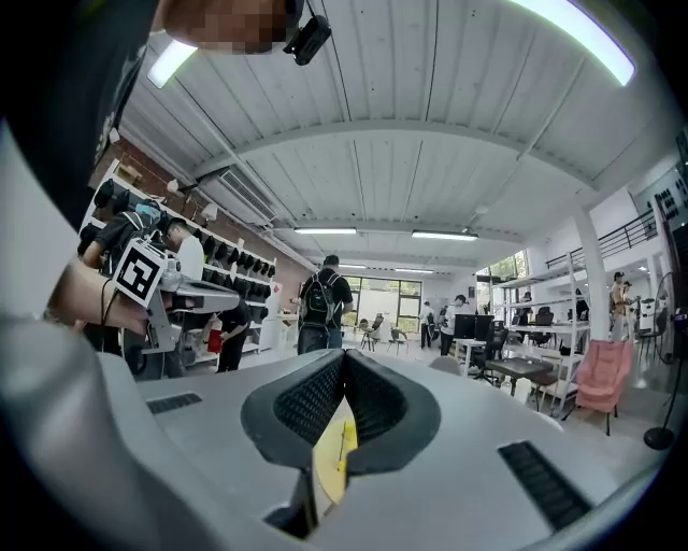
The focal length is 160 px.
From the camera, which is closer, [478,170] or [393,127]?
[393,127]

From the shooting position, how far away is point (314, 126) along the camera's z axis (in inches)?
53.13

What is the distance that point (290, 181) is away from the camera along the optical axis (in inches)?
90.53

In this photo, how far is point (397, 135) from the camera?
3.931ft

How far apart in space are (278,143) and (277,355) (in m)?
3.600

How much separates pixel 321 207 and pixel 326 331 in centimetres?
231.8

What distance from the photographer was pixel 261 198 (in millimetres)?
2620

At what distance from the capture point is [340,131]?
1.256 metres

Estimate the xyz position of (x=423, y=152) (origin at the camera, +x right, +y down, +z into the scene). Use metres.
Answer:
(0.870, -1.321, 1.492)

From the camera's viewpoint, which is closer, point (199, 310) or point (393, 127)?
point (199, 310)

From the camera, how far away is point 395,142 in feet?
4.786

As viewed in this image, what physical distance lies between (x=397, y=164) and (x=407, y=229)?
4.602ft

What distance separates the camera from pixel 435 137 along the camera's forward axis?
111.5cm

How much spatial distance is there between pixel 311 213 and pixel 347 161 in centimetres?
157.8

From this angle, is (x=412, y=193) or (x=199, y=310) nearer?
(x=199, y=310)

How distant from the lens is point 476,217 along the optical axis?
7.795 ft

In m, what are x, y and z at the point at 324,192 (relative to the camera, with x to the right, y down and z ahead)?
(-0.354, -1.271, 2.500)
